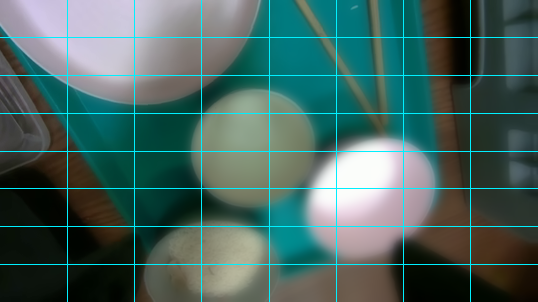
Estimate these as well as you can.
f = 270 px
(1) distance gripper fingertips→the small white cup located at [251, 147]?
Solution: 16.1 cm
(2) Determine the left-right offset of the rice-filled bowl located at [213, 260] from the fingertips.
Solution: left: 5.6 cm
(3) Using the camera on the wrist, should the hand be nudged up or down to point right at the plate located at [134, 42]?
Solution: up
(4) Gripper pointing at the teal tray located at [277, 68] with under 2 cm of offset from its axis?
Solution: no
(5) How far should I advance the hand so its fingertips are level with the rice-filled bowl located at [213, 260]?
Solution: 12.7 cm
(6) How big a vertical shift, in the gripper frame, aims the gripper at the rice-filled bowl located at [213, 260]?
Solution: down: 14.7 cm
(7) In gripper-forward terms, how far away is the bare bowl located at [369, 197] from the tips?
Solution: 17.0 cm
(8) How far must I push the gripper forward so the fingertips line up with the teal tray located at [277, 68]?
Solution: 17.0 cm
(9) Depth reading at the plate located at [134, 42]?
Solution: 21.0 cm
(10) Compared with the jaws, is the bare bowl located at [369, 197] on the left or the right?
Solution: right
